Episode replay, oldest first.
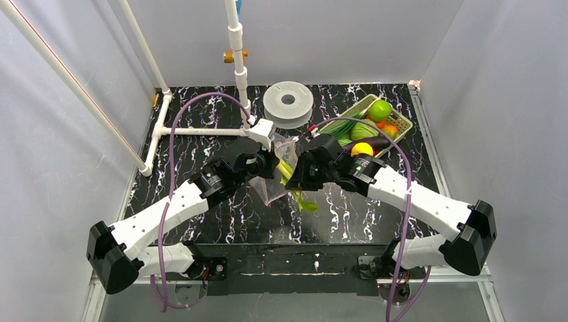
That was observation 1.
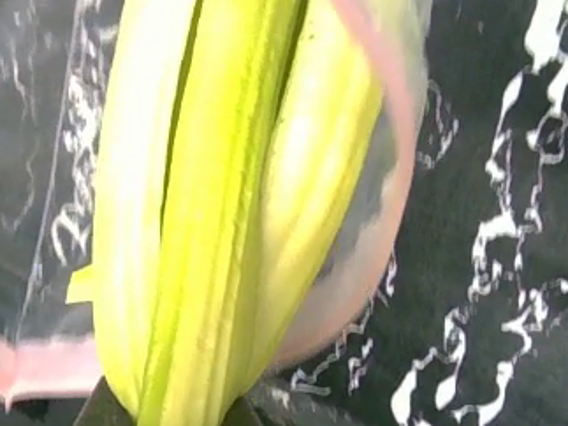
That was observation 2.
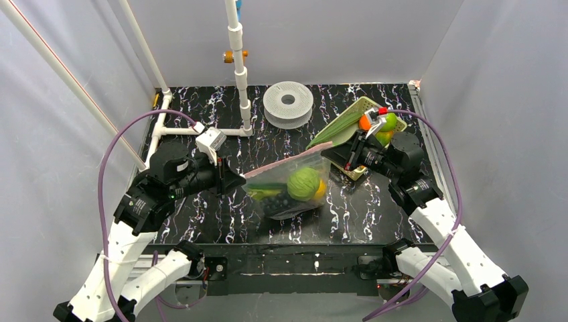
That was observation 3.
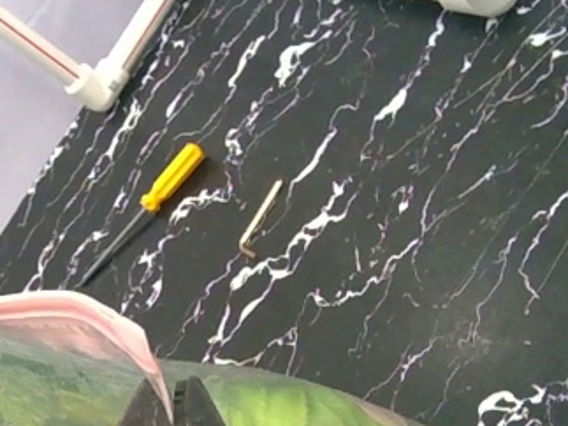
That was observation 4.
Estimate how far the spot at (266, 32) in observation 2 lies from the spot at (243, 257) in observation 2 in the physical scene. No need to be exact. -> 34mm
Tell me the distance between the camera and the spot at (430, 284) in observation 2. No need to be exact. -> 313mm
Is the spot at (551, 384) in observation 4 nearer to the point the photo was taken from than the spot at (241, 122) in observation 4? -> yes
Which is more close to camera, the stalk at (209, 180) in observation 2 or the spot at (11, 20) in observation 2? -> the stalk at (209, 180) in observation 2
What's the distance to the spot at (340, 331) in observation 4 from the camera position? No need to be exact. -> 490mm
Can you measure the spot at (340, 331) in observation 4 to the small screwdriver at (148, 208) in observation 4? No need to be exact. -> 235mm
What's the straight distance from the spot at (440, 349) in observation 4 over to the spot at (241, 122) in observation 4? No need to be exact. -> 281mm
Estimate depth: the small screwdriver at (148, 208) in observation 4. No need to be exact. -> 651mm
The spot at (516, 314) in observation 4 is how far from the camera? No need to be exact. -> 430mm
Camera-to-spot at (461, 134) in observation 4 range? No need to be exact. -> 510mm
